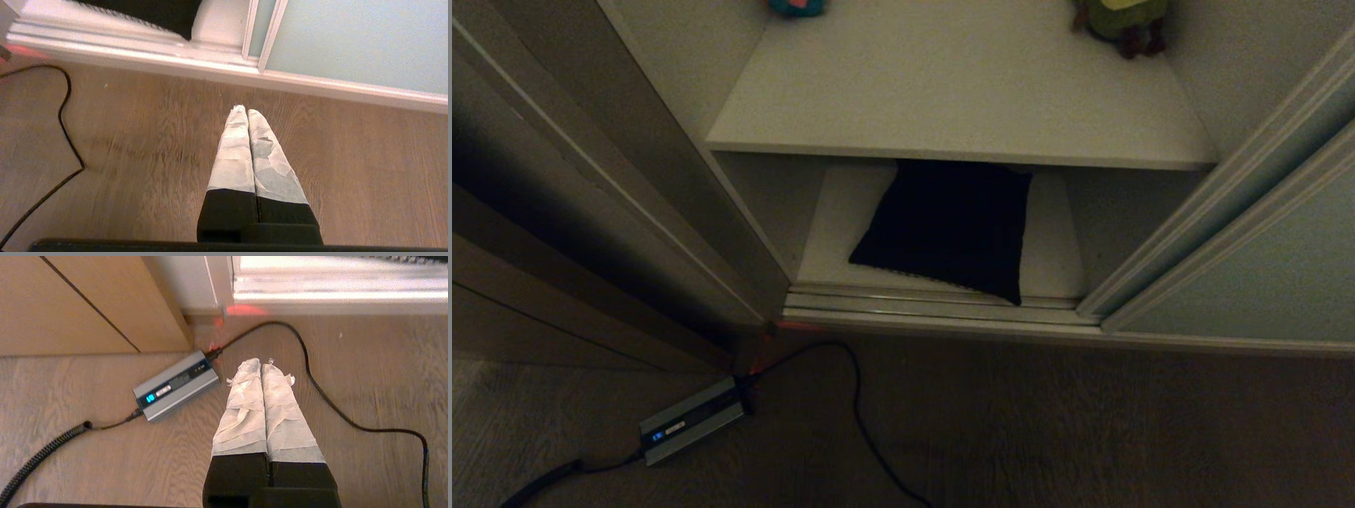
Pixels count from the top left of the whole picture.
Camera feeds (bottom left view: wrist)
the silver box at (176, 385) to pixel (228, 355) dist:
0.183 m
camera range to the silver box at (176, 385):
0.716 m
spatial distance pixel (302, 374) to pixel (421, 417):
0.333 m
